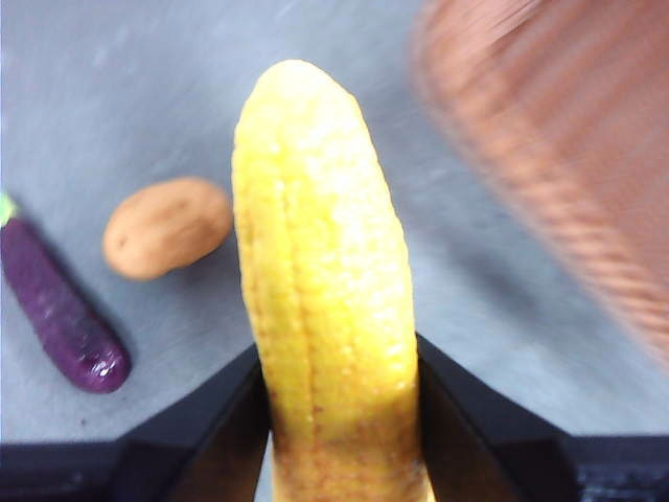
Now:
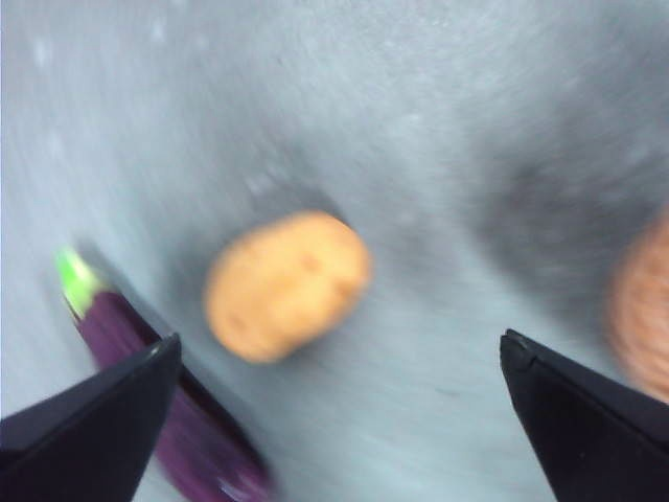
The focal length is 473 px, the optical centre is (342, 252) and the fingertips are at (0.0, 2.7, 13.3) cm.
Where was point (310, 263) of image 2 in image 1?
[184, 203]
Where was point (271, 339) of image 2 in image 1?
[147, 254]
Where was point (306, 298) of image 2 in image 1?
[177, 226]
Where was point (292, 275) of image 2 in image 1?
[169, 209]
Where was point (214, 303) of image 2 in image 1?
[109, 235]
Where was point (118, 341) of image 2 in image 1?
[27, 258]
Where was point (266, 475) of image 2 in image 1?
[127, 364]
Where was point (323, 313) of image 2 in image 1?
[189, 240]
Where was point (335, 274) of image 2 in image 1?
[201, 212]
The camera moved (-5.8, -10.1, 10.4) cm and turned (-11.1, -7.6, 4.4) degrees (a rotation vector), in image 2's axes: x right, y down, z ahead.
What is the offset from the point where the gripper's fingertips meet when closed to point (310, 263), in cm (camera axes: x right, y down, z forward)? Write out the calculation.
Same point in image 1: (184, 203)
Lens distortion: small
Corrected for the turn = (184, 203) rotated by (11.1, 7.6, -4.4) degrees = (240, 121)
Parallax in y = 121 − 263 = -142 px
Pixels from centre = 121 − 252 = -131 px
Depth = (focal length × move down − pixels from centre × move ahead) ÷ parallax = (473 × (-10.1) − (-131) × 10.4) ÷ (-142) = (-4777.3 − (-1362.4)) ÷ (-142) = -3414.9 ÷ (-142) = 24.0 cm
Right of the camera = (x − centre x) × depth ÷ focal length = (310 − 342) × 24.0 ÷ 473 = -1.6 cm
Down from the camera = (y − centre y) × depth ÷ focal length = (263 − 252) × 24.0 ÷ 473 = 0.6 cm
From the fingertips = (right, down, depth) − fingertips = (-1.6, 0.6, 24.0) − (0.0, 2.7, 13.3) = (-1.6, -2.1, 10.7) cm
Between the fingers? no
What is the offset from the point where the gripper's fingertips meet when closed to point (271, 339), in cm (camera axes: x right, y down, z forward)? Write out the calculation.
Same point in image 1: (147, 254)
Lens distortion: small
Corrected for the turn = (147, 254) rotated by (11.1, 7.6, -4.4) degrees = (212, 176)
Parallax in y = 176 − 339 = -163 px
Pixels from centre = 176 − 252 = -76 px
Depth = (focal length × move down − pixels from centre × move ahead) ÷ parallax = (473 × (-10.1) − (-76) × 10.4) ÷ (-163) = (-4777.3 − (-790.4)) ÷ (-163) = -3986.9 ÷ (-163) = 24.5 cm
Right of the camera = (x − centre x) × depth ÷ focal length = (271 − 342) × 24.5 ÷ 473 = -3.7 cm
Down from the camera = (y − centre y) × depth ÷ focal length = (339 − 252) × 24.5 ÷ 473 = 4.5 cm
From the fingertips = (right, down, depth) − fingertips = (-3.7, 4.5, 24.5) − (0.0, 2.7, 13.3) = (-3.7, 1.8, 11.2) cm
Between the fingers? no
